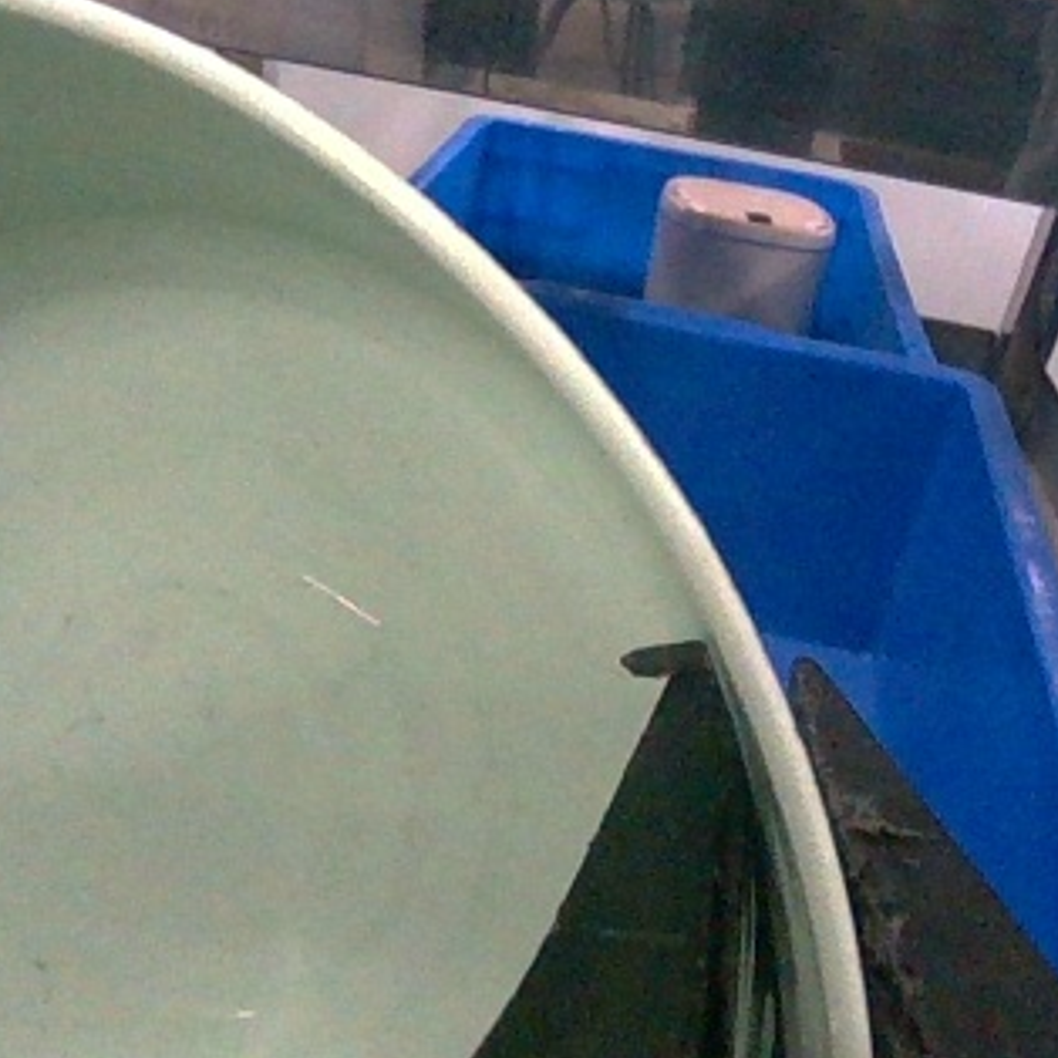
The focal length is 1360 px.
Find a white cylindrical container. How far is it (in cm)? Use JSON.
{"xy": [739, 251], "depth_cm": 98.9}
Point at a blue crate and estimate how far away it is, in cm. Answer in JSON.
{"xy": [557, 200], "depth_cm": 111.4}
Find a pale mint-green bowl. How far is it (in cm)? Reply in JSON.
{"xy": [96, 564], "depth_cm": 11.5}
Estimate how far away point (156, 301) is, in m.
0.105
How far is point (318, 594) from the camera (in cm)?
11.1
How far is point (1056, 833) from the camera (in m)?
0.413
